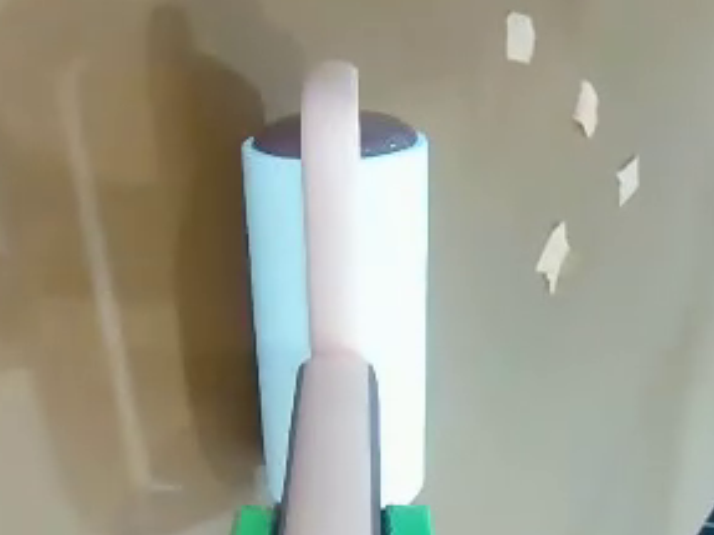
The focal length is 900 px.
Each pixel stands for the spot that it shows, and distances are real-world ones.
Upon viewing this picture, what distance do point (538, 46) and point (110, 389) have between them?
0.239 metres

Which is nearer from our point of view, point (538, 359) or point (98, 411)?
point (98, 411)

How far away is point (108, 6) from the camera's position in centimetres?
19.9

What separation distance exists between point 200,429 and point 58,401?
0.050m

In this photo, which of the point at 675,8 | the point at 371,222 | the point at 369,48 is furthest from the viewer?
the point at 675,8

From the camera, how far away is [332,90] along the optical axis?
162 mm

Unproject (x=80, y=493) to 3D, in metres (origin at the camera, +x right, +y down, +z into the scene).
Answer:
(-0.069, 0.057, 0.215)

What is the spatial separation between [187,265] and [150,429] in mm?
44

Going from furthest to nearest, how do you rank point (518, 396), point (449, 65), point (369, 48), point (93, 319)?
point (518, 396)
point (449, 65)
point (369, 48)
point (93, 319)

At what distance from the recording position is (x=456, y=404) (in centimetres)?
36.1

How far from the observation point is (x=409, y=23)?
11.55 inches

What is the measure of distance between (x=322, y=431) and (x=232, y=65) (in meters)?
0.120

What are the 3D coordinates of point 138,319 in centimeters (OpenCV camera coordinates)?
(-5.5, 1.3, 22.2)

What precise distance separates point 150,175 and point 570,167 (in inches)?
9.75

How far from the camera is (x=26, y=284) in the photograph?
0.635 ft

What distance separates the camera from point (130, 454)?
0.743ft

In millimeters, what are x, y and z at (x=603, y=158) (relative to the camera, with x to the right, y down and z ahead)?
(124, -56, 442)

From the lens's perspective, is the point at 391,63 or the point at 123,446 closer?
the point at 123,446

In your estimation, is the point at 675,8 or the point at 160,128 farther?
the point at 675,8

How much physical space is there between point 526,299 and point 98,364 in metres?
0.230

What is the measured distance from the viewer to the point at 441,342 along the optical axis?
34.3 cm

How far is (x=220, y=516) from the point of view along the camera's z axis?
257mm

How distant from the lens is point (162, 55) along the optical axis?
0.215 m
